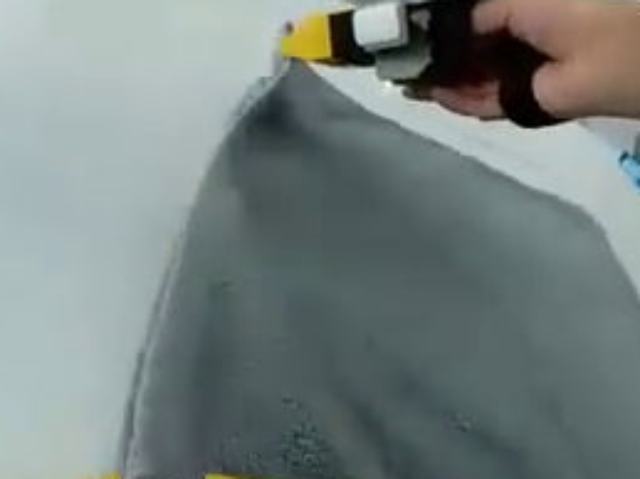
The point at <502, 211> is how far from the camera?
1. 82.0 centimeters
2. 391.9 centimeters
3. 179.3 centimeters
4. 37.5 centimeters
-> 4.
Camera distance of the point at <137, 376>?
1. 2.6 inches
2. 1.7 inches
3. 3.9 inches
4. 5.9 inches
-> 4.
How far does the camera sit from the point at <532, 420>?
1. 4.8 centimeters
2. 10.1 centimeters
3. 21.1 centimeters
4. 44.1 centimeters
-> 3.
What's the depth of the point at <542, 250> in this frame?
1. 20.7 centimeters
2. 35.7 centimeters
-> 2.
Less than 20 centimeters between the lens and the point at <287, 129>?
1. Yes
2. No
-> 2.
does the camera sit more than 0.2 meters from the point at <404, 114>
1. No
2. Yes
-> 2.
